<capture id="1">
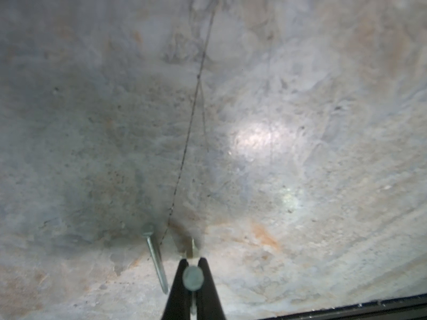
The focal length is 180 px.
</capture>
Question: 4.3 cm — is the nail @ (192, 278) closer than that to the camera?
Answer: no

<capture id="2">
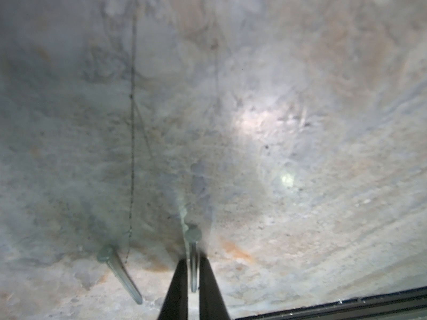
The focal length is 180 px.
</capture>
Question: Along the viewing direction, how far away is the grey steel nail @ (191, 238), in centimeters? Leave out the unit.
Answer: 7.9

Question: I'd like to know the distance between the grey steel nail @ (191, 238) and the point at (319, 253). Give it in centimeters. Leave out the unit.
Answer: 7.6

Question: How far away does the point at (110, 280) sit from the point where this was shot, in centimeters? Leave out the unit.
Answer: 9.1

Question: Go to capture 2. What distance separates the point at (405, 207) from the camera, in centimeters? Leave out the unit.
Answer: 9.5

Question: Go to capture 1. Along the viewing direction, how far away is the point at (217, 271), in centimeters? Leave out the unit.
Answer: 11.0

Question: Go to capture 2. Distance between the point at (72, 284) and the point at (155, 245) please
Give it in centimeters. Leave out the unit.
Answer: 5.6

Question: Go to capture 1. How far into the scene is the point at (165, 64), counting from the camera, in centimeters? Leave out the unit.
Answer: 5.4

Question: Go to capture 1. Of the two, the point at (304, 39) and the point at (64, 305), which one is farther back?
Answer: point at (64, 305)

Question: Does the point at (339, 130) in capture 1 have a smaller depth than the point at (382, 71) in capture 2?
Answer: no

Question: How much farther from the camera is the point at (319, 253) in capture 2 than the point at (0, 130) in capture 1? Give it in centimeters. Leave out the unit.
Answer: 5.5

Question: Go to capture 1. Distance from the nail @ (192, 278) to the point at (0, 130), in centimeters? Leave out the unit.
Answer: 8.8

